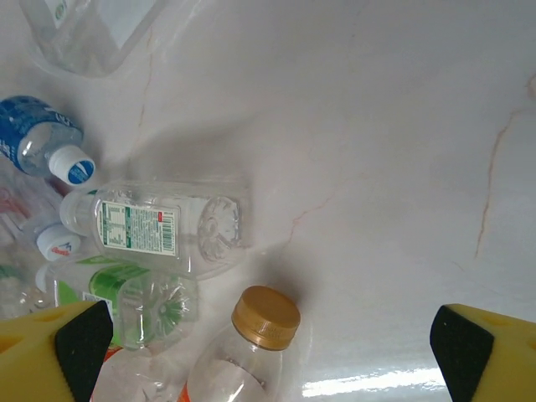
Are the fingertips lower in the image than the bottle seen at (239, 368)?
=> No.
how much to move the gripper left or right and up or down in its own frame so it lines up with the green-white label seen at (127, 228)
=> The alignment correction needed for the green-white label seen at (127, 228) in the gripper's own frame is 3.6 inches to the left and 1.4 inches down.
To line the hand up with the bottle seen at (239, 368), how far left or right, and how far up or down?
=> Lining up the fingers on the bottle seen at (239, 368) means moving them 0.7 inches to the left and 4.1 inches down.
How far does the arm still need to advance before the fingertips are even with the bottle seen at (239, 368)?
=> Along where the gripper points, the separation between its tips and the bottle seen at (239, 368) is 2.3 inches.
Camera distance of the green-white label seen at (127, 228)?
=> The green-white label seen at (127, 228) lies at roughly 8.2 inches from the camera.
